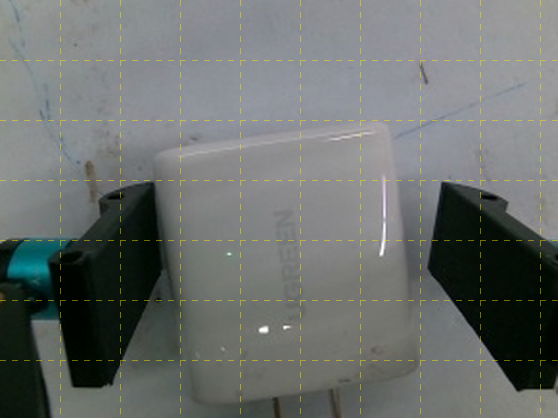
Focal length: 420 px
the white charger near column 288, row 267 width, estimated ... 48 millimetres.
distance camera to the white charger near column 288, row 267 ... 85 millimetres.
